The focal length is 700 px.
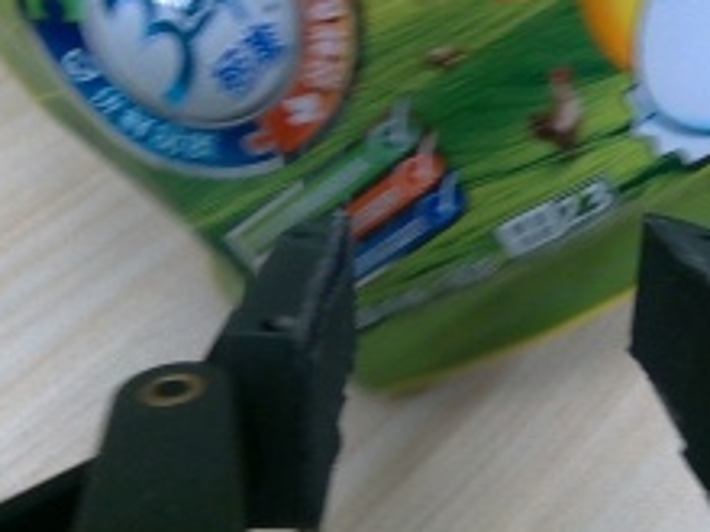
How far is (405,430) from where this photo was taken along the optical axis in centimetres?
14.8

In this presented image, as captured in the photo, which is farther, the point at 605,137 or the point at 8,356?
the point at 8,356

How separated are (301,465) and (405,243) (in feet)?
0.171

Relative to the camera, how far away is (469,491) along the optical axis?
0.471 feet

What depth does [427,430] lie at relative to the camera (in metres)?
0.148

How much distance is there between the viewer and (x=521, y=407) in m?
0.147

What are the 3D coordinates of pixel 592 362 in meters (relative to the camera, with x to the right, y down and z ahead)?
(0.052, 0.021, 0.148)

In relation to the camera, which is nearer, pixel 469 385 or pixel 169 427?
pixel 169 427

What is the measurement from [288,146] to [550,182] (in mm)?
45

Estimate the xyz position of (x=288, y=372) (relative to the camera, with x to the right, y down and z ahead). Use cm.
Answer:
(-0.6, 1.0, 7.2)

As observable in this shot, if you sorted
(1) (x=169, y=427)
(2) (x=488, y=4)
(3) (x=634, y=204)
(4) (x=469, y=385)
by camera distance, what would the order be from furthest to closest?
(4) (x=469, y=385), (3) (x=634, y=204), (2) (x=488, y=4), (1) (x=169, y=427)

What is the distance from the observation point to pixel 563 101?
0.111 meters

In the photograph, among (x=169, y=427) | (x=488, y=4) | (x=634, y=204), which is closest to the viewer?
(x=169, y=427)

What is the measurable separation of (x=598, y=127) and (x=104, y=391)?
0.114 m

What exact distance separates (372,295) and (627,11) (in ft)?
0.207

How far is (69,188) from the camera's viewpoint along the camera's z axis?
0.171m

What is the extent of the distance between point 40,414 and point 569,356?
11.3 cm

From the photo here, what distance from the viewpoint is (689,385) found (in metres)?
0.082

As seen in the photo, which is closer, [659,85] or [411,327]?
[659,85]

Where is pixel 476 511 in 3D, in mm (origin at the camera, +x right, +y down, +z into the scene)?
(25, 49, 142)

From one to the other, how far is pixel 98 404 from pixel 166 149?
0.068 meters

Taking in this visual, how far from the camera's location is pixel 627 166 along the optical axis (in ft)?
0.386

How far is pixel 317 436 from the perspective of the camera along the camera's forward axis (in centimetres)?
7.7
